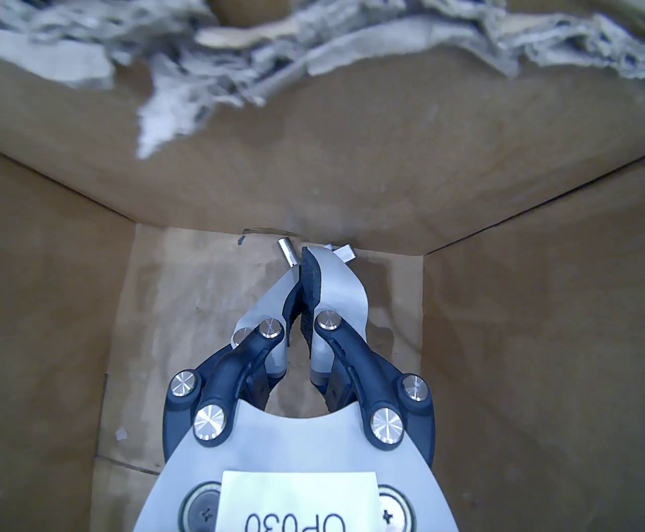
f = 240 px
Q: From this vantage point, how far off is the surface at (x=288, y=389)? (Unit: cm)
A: 16.9 cm.
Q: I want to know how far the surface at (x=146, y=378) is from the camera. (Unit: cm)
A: 17.0 cm.
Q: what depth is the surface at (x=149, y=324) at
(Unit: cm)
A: 17.6 cm.
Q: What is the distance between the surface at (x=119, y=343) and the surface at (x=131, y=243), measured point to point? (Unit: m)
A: 0.074 m.
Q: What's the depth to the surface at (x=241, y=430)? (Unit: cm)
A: 6.5 cm.
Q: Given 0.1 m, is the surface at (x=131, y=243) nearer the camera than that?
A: No.
